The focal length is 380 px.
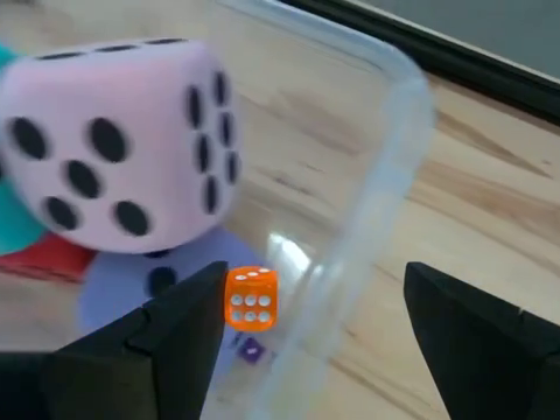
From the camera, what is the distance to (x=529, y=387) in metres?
0.06

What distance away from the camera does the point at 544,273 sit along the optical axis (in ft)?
0.85

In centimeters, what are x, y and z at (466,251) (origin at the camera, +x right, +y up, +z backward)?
(13.2, -2.9, -26.8)

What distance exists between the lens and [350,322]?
25.5cm

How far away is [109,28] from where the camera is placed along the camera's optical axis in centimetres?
35.6

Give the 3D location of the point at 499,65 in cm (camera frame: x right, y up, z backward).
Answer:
(17.6, 11.5, -30.1)

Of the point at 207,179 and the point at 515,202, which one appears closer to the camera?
the point at 207,179

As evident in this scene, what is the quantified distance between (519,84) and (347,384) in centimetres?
26.1

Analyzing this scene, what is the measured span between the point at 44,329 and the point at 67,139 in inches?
7.36

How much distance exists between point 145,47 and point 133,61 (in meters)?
0.01

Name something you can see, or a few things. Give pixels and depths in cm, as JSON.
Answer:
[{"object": "small orange die", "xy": [252, 295], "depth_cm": 9.8}]

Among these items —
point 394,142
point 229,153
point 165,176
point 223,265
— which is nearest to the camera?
point 223,265

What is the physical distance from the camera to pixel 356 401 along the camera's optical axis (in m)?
0.24

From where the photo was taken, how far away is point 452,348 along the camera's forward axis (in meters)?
0.08

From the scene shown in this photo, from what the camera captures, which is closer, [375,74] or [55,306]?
[55,306]

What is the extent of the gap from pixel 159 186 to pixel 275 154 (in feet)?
0.55

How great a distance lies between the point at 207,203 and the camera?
6.46 inches

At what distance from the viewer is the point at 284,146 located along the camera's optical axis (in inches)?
11.97
